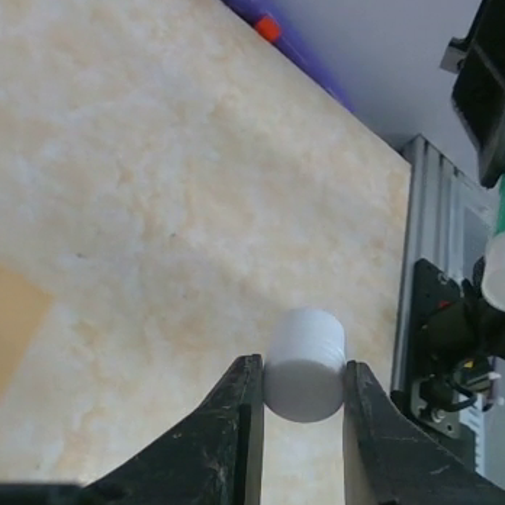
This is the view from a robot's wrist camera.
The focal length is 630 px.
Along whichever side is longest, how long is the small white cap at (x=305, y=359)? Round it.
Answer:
3 cm.
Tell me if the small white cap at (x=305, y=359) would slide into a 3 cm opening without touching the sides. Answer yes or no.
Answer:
Yes.
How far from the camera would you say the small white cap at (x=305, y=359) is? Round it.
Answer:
14 cm.
